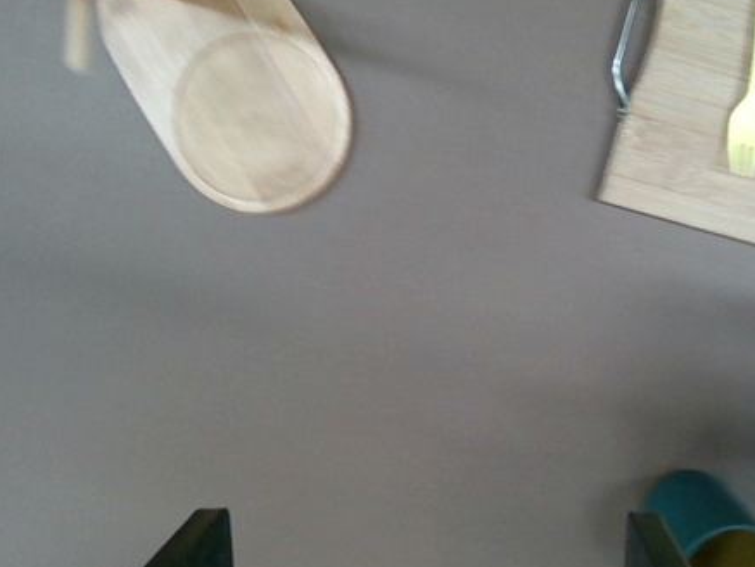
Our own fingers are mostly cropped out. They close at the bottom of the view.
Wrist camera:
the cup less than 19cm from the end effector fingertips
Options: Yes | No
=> No
